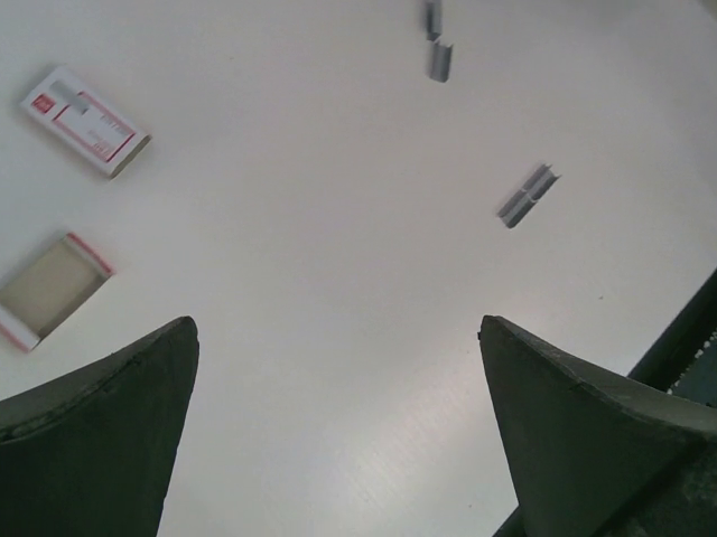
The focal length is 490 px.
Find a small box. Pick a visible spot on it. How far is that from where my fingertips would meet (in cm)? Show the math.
Where the fingertips would meet: at (338, 329), depth ≈ 14.9 cm
Small box: at (85, 120), depth ≈ 30.9 cm
Ahead = object depth - fingertip depth = 30.9 - 14.9 = 16.0 cm
Right of the fingertips ≈ -16.5 cm
Down from the fingertips ≈ -11.6 cm
Straight-line distance = √(ahead² + right² + down²) = √(16.0² + (-16.5)² + (-11.6)²) = 25.7 cm
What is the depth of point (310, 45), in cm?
37.2
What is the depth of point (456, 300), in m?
0.386
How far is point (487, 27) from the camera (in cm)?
42.2
